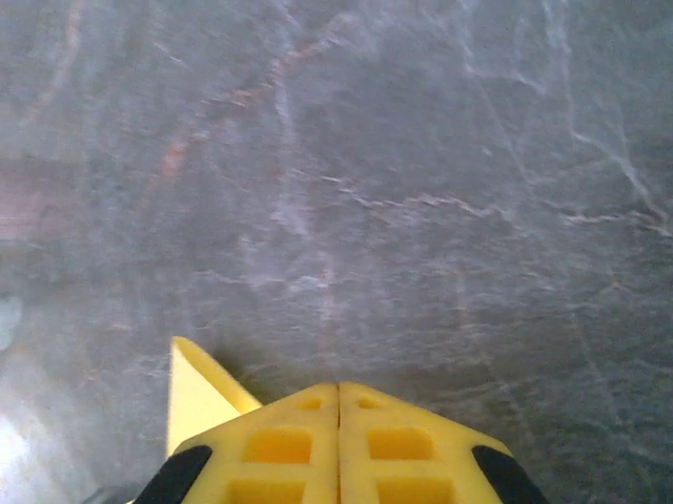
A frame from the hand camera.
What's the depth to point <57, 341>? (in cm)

about 25.6 centimetres

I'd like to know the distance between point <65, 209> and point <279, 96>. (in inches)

about 7.0 inches

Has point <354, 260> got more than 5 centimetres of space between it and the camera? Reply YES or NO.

YES

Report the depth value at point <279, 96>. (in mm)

about 116 millimetres

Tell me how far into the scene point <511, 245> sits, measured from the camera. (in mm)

about 80 millimetres

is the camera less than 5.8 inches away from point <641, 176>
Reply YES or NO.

YES

